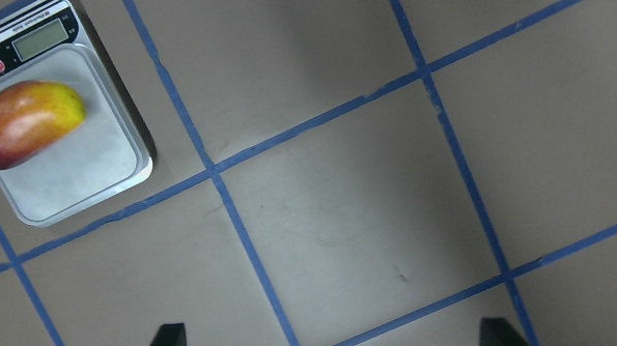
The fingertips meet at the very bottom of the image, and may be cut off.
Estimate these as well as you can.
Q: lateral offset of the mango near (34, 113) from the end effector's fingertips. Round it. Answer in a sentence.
The lateral move that lines the hand up with the mango near (34, 113) is 24 cm left.
